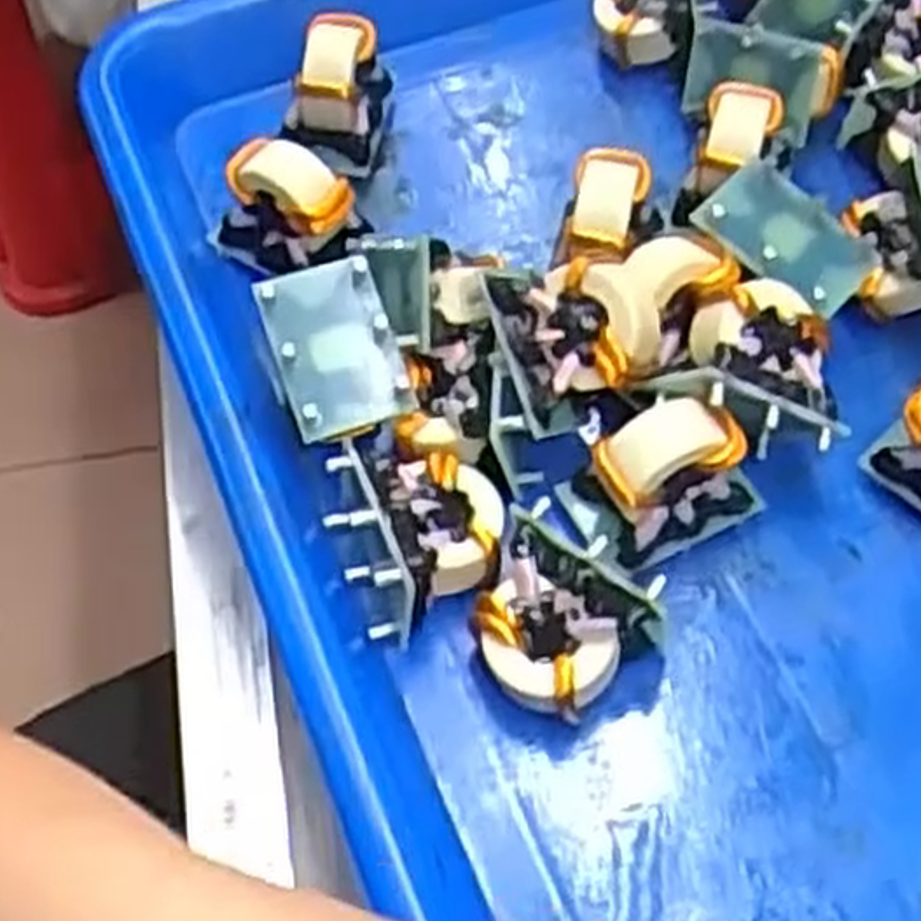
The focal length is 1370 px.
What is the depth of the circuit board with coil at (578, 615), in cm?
28.0
